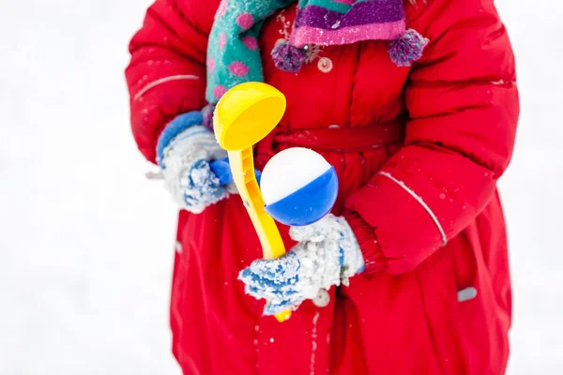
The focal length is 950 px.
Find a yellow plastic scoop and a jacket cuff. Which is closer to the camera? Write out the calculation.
Yellow plastic scoop: pixel (239, 141), depth ≈ 85.8 cm
Jacket cuff: pixel (366, 242), depth ≈ 99.7 cm
Comparison: 85.8 < 99.7
Closer to the camera: yellow plastic scoop
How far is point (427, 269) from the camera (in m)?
1.08
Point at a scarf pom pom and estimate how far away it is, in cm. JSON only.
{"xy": [407, 48], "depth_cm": 95.5}
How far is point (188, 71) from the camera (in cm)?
115.0
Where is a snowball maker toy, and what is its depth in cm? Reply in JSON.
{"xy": [281, 176], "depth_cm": 86.5}
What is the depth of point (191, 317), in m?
1.18
